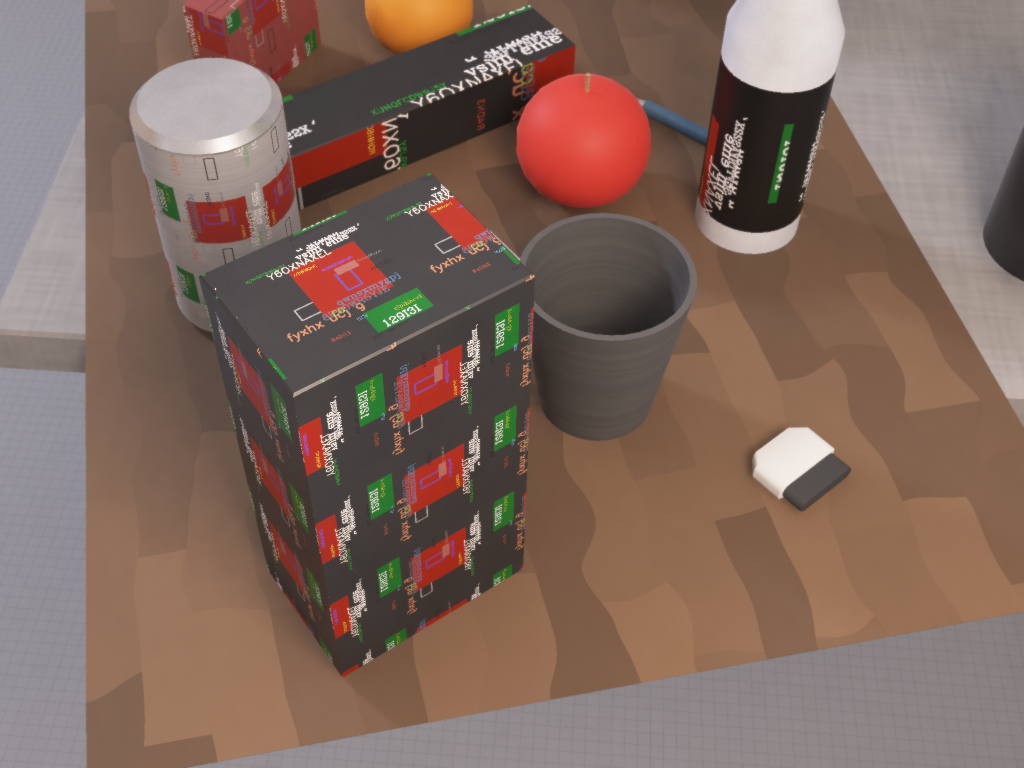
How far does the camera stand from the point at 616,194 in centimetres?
68.6

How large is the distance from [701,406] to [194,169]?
0.836 feet

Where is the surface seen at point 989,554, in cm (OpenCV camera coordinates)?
(20.8, 7.4, 57.2)

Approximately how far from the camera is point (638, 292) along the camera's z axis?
60.6 cm

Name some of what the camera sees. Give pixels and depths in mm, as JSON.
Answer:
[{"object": "box", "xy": [381, 412], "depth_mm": 425}, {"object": "cup", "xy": [605, 297], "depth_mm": 616}]

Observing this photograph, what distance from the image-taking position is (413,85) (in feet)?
2.351

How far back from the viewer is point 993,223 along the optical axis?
27.01 inches

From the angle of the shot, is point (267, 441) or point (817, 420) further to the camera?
point (817, 420)

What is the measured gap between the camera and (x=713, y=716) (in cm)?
126.1

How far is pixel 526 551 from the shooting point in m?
0.569

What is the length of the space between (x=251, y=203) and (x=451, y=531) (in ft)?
0.601

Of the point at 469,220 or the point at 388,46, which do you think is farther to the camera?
the point at 388,46

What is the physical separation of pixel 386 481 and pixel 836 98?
0.448 m

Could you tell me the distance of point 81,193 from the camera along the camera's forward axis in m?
0.713

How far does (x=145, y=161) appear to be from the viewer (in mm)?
574

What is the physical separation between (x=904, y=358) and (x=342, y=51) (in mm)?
383

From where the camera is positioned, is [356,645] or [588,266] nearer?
[356,645]

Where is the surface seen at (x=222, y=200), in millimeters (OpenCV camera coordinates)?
(-127, -80, 576)
